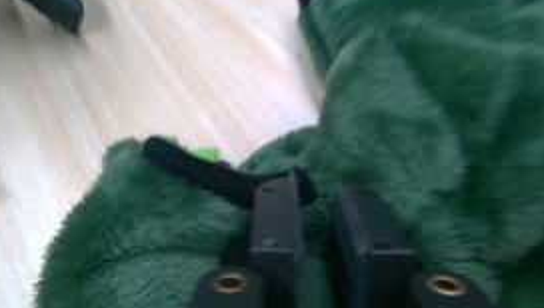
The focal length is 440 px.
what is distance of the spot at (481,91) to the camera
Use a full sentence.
Measured from the camera, the spot at (481,91) is 10.2cm away.
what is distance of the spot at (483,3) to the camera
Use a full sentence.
Measured from the camera, the spot at (483,3) is 13.2cm away.
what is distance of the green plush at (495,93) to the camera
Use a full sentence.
Measured from the camera, the green plush at (495,93) is 10.2cm away.
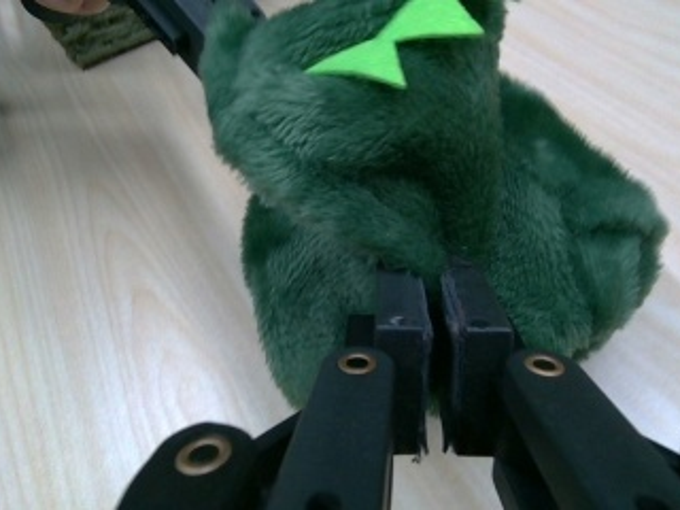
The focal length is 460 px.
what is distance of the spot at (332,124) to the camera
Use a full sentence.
Measured from the camera, the spot at (332,124) is 8.0cm away.
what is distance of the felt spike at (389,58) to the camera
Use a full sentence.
Measured from the camera, the felt spike at (389,58) is 8.1cm away.
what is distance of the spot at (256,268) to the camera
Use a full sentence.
Measured from the camera, the spot at (256,268) is 11.5cm away.
